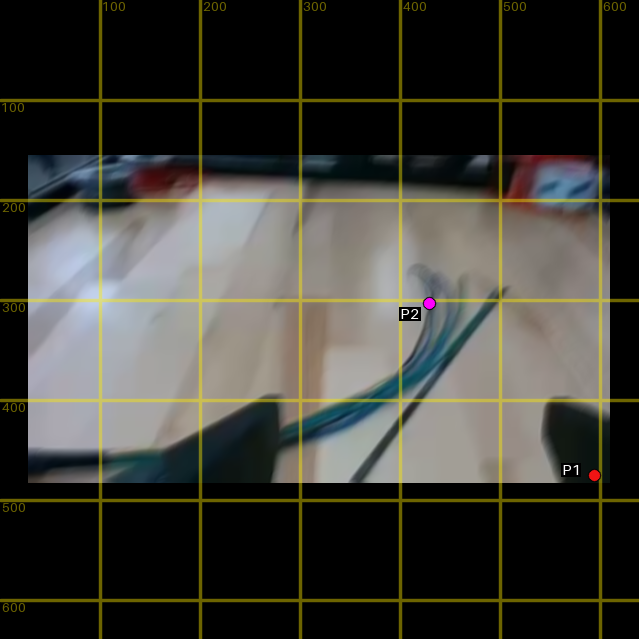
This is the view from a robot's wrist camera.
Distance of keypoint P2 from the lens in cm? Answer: 37.3
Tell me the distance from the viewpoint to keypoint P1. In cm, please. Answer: 7.8
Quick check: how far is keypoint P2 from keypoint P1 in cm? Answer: 30.1
